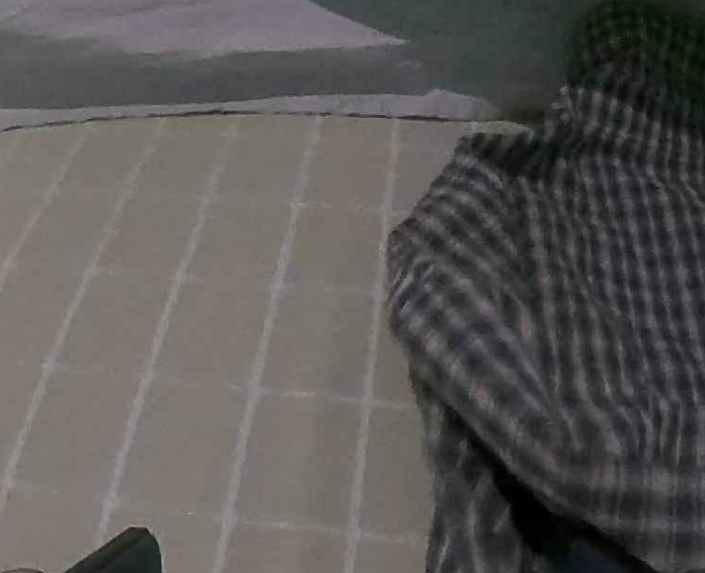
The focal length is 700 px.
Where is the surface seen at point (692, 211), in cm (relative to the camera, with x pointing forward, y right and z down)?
(27.2, 14.5, -3.5)

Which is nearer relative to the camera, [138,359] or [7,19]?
[138,359]

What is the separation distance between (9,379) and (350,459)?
125mm

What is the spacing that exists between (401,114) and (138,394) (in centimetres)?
18.7

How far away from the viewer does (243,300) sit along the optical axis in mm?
253

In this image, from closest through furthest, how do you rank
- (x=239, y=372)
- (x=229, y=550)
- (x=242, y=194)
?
(x=229, y=550)
(x=239, y=372)
(x=242, y=194)

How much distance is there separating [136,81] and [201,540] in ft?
0.742

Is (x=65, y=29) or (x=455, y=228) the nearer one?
(x=455, y=228)

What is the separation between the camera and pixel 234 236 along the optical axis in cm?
27.4

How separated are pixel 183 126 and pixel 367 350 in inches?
6.19

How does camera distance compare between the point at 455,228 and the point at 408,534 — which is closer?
the point at 408,534

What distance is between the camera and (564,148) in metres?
0.293

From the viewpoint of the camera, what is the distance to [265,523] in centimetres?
19.5

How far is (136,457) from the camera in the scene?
208 millimetres

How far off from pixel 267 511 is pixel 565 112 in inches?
8.49

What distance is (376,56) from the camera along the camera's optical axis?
0.325 metres

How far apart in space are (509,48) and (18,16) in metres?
0.241

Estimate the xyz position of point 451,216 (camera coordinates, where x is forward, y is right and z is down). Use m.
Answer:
(0.250, 0.036, -0.025)

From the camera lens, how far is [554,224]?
0.258 meters

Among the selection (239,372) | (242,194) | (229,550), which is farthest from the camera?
(242,194)

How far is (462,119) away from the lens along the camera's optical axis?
0.334m

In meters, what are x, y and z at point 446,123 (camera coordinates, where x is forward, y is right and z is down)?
(0.332, 0.045, -0.080)

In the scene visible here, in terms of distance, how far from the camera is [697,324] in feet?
0.774
